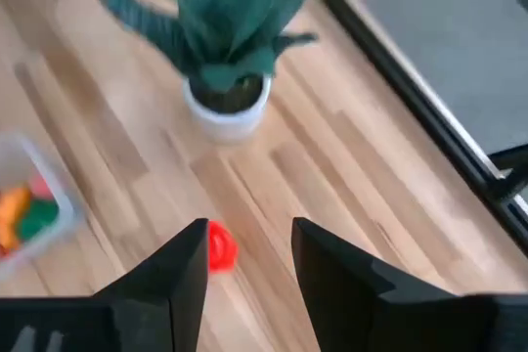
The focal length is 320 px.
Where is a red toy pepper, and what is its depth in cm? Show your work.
Location: (223, 245)
Endpoints: (223, 228), (223, 270)
Size in pixels = 270 − 228 = 42 px
True size ≈ 4.5 cm
Distance from the camera = focal length × true size / size in pixels = 320 × 4.5 / 42 = 34.3 cm
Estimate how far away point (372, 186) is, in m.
0.393
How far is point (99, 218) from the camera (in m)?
0.394
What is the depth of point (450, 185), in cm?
39.1
